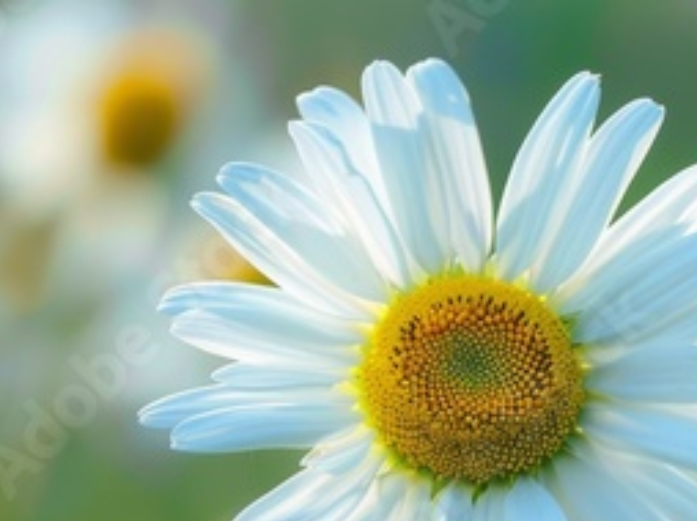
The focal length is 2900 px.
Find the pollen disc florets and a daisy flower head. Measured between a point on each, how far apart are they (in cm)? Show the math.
Pollen disc florets: at (470, 379), depth: about 20.9 cm
Daisy flower head: at (481, 379), depth: about 21.0 cm
Offset across the image: about 0.1 cm
Depth offset = 21.0 - 20.9 = 0.1 cm
Total distance = sqrt(offset across the image^2 + depth offset^2) = sqrt(0.1^2 + 0.1^2) = 0.1 cm
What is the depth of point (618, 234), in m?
0.208
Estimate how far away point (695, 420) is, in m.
0.204
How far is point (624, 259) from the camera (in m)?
0.207
